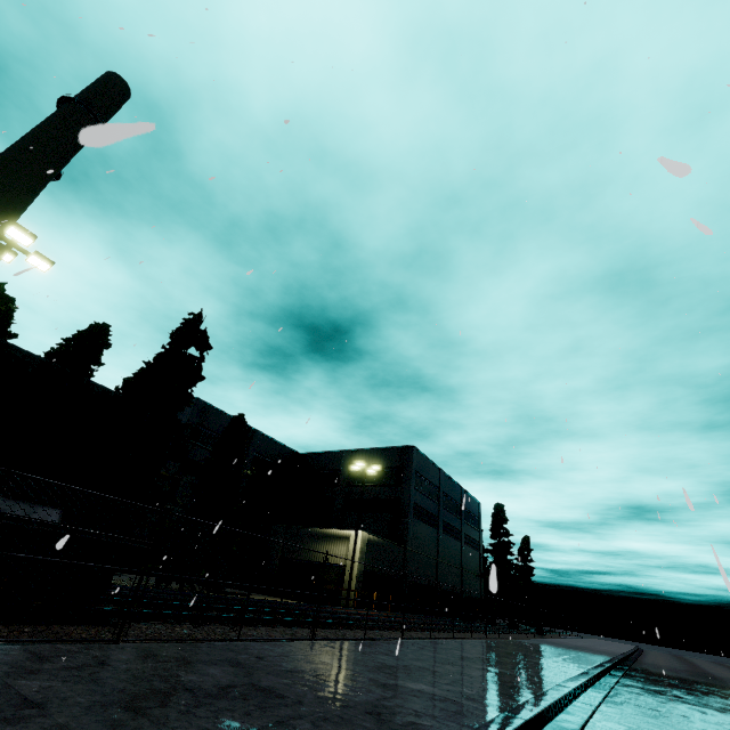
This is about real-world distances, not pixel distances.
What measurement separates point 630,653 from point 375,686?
3414 cm

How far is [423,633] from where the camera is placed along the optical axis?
51.7 feet

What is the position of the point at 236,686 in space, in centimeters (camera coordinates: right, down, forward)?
(-159, 398, 453)

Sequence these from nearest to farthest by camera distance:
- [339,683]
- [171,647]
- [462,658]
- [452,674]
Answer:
1. [339,683]
2. [171,647]
3. [452,674]
4. [462,658]

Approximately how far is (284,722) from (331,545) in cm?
2806

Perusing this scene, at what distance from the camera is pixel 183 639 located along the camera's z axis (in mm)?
7000

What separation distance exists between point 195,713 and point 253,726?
0.59 m

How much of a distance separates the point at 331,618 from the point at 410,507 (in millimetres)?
22256

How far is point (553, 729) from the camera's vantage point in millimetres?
5637

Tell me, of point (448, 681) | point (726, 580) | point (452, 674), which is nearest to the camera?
point (726, 580)

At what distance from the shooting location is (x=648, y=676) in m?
16.1

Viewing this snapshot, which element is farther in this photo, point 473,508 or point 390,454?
point 473,508

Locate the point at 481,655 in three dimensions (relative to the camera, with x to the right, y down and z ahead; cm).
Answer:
(374, 928, 1167)

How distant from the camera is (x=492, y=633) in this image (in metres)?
23.8

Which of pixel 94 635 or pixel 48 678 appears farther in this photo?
pixel 94 635

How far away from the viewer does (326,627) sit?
11578mm

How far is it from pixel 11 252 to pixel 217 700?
54.2 ft

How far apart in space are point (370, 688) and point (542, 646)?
67.9 ft

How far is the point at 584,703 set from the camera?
7.95 metres

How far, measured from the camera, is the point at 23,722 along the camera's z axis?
2801 millimetres

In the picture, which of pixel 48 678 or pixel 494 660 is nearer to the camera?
pixel 48 678

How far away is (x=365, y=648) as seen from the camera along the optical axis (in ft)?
30.3

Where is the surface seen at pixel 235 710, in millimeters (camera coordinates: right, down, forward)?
(-1327, 3538, 3742)
